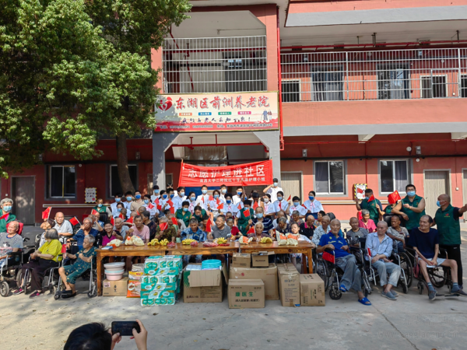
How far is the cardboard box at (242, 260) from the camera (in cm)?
620.7
